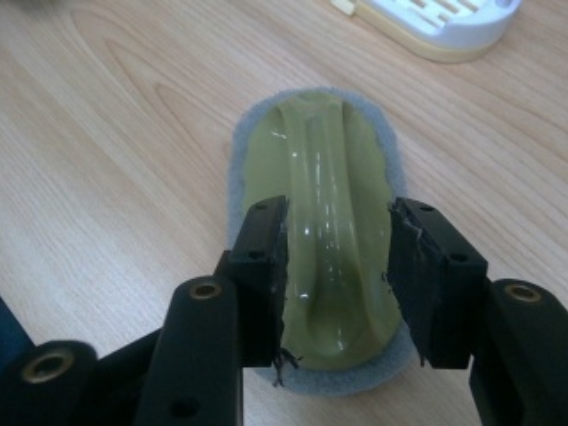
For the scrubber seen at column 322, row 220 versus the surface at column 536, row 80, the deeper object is the surface at column 536, row 80.
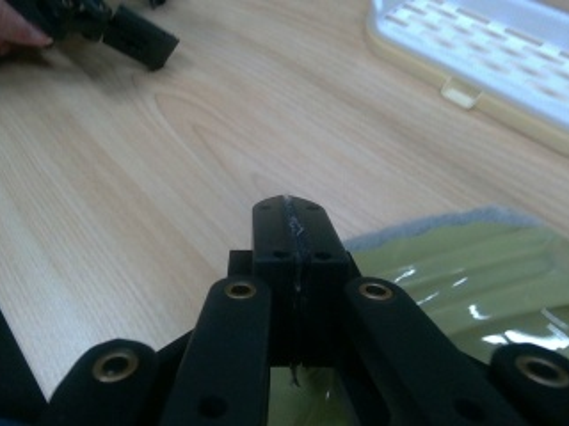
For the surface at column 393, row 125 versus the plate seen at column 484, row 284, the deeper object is the surface at column 393, row 125.
